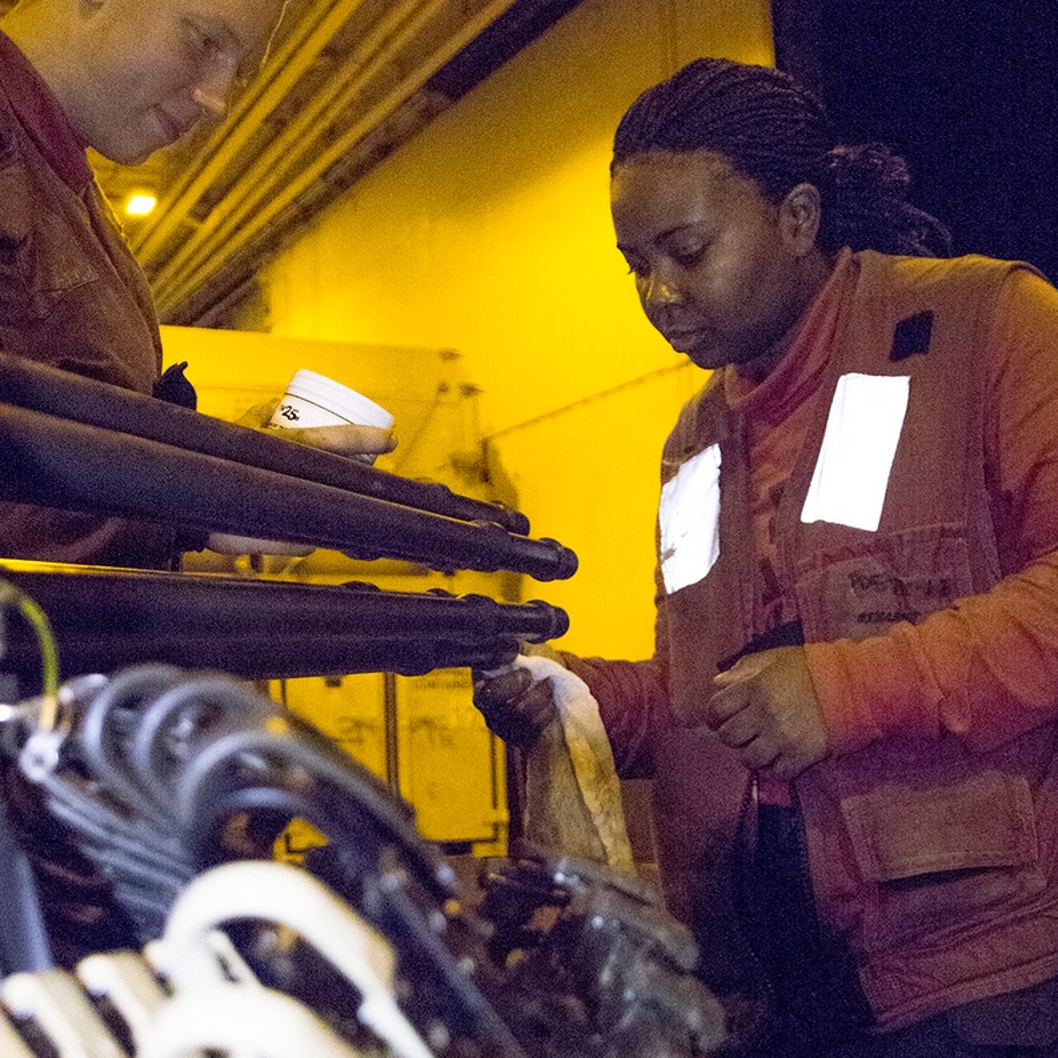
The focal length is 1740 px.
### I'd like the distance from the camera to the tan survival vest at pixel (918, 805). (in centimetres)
I'd say 143.1 cm.

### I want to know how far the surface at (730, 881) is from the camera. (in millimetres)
It's about 1591 mm away.

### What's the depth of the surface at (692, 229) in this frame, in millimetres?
That's 1637 mm.

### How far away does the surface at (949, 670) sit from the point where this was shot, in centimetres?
It's about 136.3 cm away.

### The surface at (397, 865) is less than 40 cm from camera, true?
No

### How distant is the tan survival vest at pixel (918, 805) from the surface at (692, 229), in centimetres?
About 58.6 cm apart.

